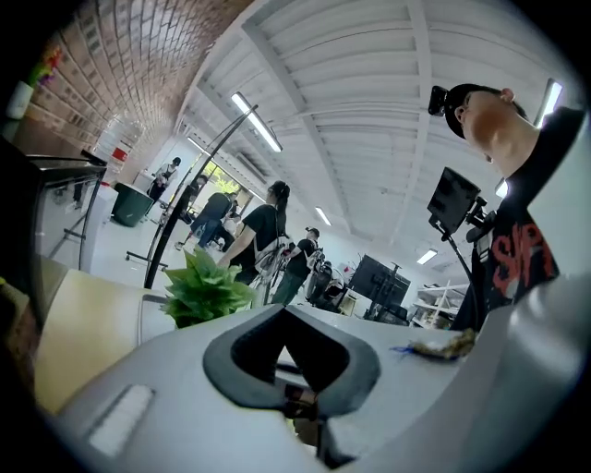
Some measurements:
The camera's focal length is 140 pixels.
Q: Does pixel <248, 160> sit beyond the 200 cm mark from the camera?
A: Yep.
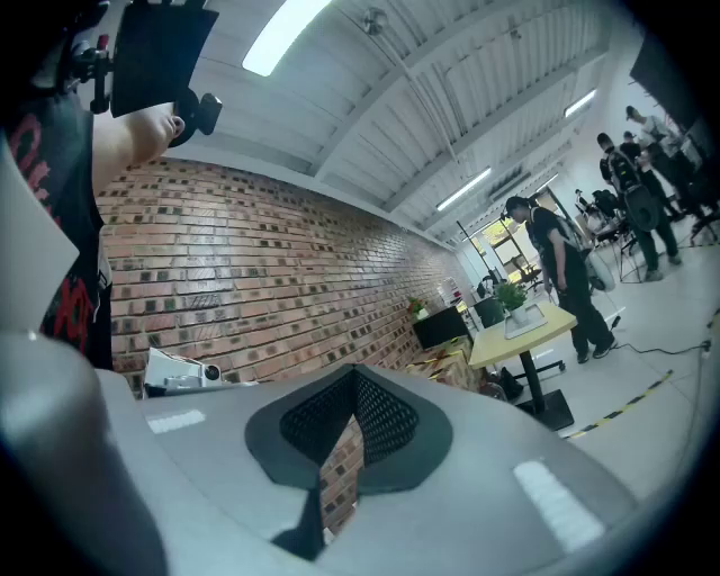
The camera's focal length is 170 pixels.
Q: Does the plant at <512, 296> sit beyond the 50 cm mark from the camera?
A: Yep.
